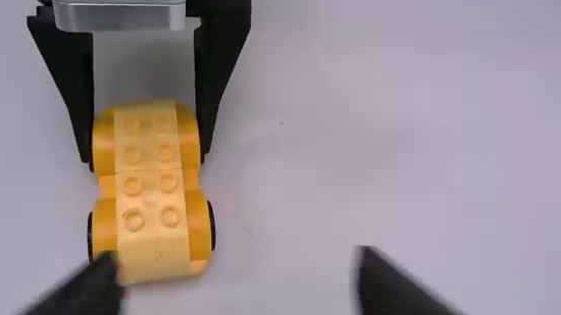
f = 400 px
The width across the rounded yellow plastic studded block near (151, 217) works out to 49 millimetres.
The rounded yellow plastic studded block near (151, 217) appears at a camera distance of 183 millimetres.
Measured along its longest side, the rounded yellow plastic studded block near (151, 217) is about 87 millimetres.
